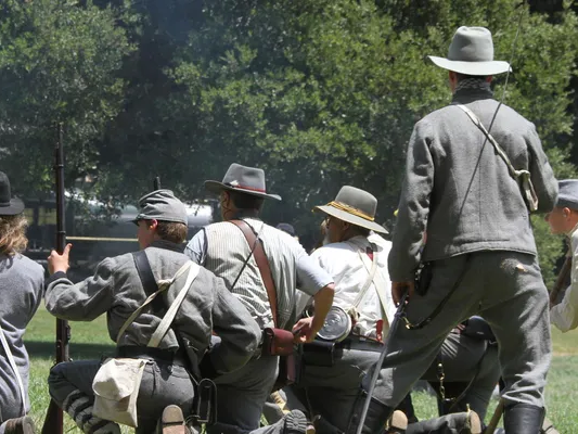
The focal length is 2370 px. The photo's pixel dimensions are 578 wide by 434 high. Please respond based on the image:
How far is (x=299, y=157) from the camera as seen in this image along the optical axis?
117ft

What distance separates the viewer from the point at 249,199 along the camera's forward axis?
1315 cm

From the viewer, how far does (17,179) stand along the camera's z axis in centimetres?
4045

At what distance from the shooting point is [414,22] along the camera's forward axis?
34.0m

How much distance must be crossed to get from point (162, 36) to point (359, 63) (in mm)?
14563

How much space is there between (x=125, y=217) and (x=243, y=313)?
50.1 metres

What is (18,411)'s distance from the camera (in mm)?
10870

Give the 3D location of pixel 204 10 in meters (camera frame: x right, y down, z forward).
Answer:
(-1.46, -3.58, 41.12)

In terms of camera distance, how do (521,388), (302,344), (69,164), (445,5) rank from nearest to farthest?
1. (521,388)
2. (302,344)
3. (445,5)
4. (69,164)

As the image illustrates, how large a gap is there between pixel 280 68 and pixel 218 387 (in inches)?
963

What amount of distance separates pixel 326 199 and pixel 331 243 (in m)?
23.3

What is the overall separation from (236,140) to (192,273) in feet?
88.7

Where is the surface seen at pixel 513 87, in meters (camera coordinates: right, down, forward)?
(3.07, -1.77, 32.48)

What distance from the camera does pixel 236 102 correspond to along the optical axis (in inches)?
1453

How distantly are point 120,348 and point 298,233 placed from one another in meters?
32.8

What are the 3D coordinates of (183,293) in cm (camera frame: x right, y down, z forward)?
(-49, 36, 1108)

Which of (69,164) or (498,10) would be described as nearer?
(498,10)

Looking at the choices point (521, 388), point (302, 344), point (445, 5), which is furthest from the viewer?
point (445, 5)

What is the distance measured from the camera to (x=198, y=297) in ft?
36.7

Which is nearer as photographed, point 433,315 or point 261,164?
point 433,315

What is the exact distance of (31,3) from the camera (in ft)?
133

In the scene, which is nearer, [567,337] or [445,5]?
[445,5]

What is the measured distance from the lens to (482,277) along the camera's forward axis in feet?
35.3
